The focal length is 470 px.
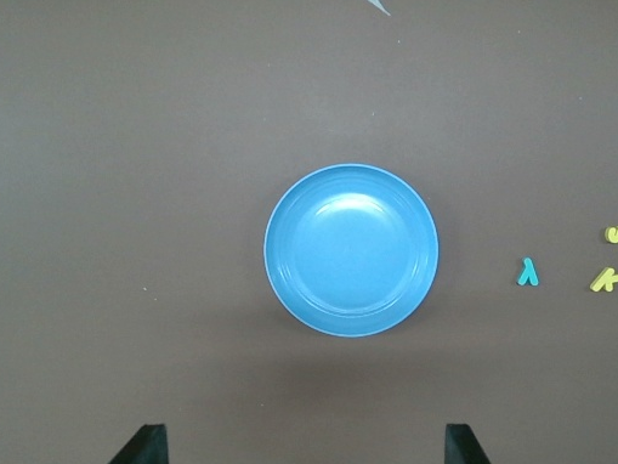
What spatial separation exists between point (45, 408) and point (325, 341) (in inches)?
14.50

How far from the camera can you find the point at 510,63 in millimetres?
529

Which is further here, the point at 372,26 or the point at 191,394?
the point at 191,394

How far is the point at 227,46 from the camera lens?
55.5 centimetres

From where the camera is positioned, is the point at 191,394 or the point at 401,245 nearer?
the point at 401,245

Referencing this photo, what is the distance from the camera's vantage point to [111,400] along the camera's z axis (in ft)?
1.951

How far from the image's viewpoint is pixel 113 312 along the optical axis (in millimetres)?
587

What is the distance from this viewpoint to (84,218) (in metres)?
0.583

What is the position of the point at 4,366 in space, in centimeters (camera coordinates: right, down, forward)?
(-38.3, 17.0, 60.4)

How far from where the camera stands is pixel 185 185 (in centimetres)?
57.0

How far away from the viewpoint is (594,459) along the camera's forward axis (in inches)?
21.52

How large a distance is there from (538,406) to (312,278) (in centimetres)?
31.9

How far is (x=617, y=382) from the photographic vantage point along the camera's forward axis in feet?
1.768

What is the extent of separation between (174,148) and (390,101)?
10.15 inches

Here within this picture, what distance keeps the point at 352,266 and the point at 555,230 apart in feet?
0.795

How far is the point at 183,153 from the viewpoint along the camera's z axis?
567mm

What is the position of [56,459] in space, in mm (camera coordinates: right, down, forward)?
(-325, 293, 606)

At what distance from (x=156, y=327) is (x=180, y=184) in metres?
0.178

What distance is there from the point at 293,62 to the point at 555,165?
0.325 meters

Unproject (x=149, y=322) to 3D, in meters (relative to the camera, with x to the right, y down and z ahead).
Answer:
(-0.195, 0.112, 0.584)

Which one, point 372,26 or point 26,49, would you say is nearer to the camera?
point 372,26
